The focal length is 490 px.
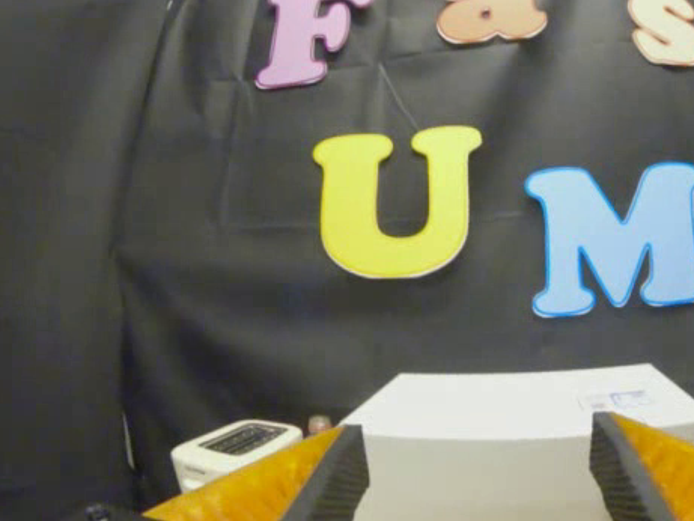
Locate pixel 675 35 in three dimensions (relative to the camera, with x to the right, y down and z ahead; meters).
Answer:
(0.673, -0.542, 0.736)

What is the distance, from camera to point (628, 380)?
584mm

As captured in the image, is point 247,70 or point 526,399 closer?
point 526,399

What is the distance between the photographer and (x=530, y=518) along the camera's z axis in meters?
0.459

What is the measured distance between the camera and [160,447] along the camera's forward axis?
107.1 centimetres

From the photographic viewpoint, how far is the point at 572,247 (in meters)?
0.822

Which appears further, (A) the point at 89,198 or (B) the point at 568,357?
(A) the point at 89,198

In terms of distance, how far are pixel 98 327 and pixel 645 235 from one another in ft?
3.856

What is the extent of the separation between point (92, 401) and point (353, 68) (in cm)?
104.9

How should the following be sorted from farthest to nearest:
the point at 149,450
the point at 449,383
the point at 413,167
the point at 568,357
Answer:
the point at 149,450
the point at 413,167
the point at 568,357
the point at 449,383

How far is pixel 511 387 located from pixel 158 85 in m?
1.154

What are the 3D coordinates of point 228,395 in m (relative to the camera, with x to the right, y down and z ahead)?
(-0.274, 0.335, 1.011)

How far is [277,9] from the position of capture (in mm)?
1125

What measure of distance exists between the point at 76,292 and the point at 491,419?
88.8cm

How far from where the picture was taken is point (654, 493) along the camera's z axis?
0.283ft

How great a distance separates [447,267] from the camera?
89.6 cm

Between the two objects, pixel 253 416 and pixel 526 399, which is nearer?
pixel 526 399

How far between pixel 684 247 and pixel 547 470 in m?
0.597

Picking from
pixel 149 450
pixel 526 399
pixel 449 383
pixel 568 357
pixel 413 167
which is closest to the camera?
pixel 526 399

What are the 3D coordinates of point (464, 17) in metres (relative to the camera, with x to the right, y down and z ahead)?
(0.245, -0.638, 0.957)

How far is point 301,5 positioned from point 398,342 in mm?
977

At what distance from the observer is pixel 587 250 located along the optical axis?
32.01 inches

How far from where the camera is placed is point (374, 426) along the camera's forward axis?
1.778 feet
